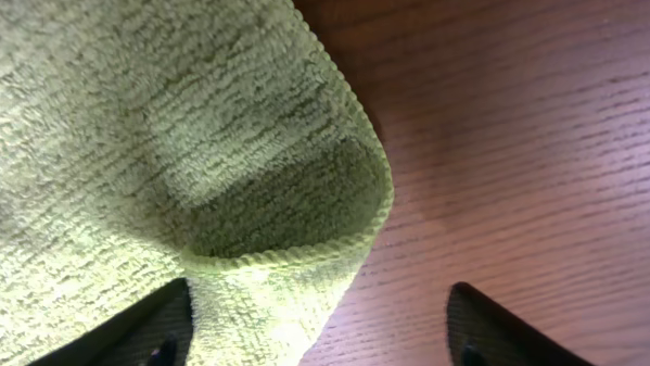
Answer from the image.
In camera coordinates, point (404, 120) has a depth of 96 millimetres.
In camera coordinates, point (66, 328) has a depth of 112 millimetres.
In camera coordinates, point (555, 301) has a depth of 140 millimetres.
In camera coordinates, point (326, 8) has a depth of 81 millimetres.
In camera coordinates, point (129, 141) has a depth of 87 millimetres.
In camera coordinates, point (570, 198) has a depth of 117 millimetres.
